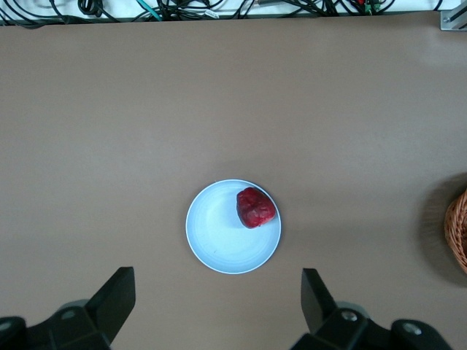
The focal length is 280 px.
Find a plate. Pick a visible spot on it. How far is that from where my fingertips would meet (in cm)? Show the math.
Where the fingertips would meet: at (218, 284), depth ≈ 16.4 cm
Plate: at (228, 247), depth ≈ 61.5 cm
Forward = object depth − fingertip depth = 61.5 − 16.4 = 45.1 cm
Right of the fingertips ≈ -0.6 cm
Down from the fingertips ≈ 8.9 cm
Straight-line distance = √(forward² + right² + down²) = √(45.1² + (-0.6)² + 8.9²) = 46.0 cm
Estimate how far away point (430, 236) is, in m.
0.613
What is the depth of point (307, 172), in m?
0.614
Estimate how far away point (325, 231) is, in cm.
61.5
